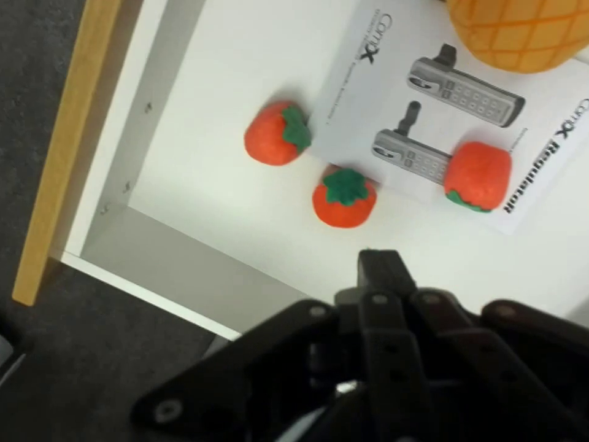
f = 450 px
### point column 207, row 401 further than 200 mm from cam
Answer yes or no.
No

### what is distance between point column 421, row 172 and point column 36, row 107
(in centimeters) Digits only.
119.4

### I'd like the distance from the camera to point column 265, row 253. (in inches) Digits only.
19.6

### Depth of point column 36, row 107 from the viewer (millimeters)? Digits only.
1229

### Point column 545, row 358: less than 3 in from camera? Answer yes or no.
No

